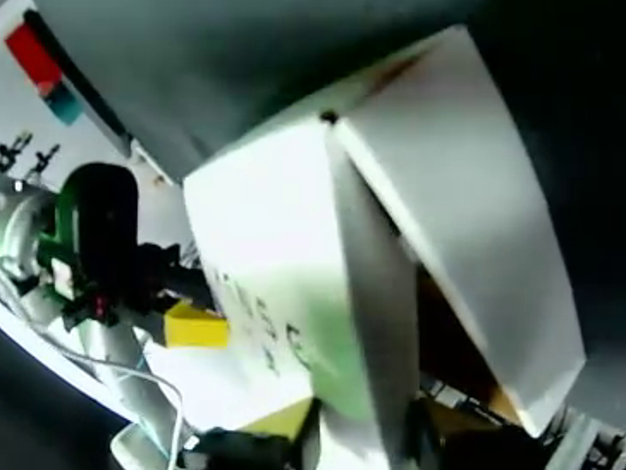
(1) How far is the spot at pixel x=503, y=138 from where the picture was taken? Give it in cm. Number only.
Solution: 7.0
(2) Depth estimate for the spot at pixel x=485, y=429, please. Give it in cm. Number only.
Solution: 7.0
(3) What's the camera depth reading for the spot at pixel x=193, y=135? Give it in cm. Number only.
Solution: 29.9
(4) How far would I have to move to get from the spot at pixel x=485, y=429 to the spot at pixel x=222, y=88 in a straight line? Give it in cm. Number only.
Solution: 18.3
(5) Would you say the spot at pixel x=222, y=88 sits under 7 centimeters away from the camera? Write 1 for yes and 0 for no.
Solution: 0
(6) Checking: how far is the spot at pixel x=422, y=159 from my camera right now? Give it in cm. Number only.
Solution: 6.2
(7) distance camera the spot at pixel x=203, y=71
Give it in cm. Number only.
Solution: 17.3
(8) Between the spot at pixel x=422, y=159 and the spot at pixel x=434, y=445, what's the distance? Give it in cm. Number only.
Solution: 6.3
